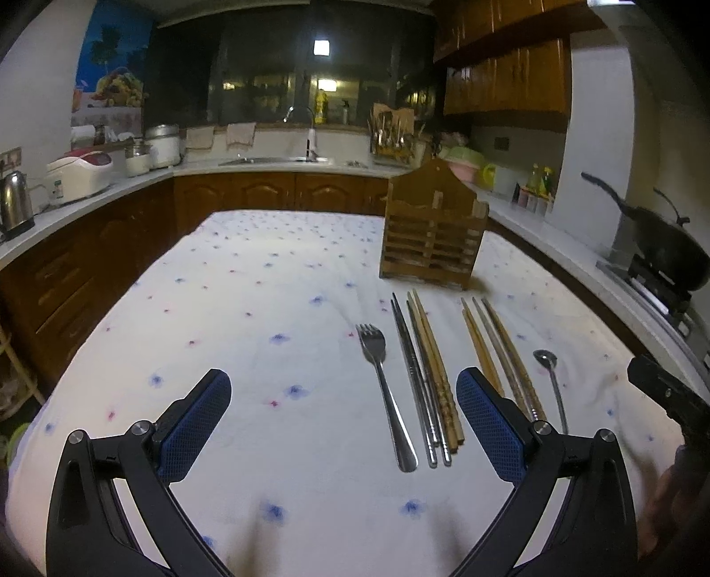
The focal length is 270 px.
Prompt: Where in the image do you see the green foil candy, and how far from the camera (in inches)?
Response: Not in view.

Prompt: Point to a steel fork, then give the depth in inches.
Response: (384, 386), 8.9 inches

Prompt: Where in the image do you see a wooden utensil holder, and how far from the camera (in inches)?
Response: (433, 231), 14.0 inches

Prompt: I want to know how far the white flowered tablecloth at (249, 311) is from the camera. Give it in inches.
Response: 11.8 inches.

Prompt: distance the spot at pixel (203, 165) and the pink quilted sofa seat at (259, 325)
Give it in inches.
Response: Not in view.

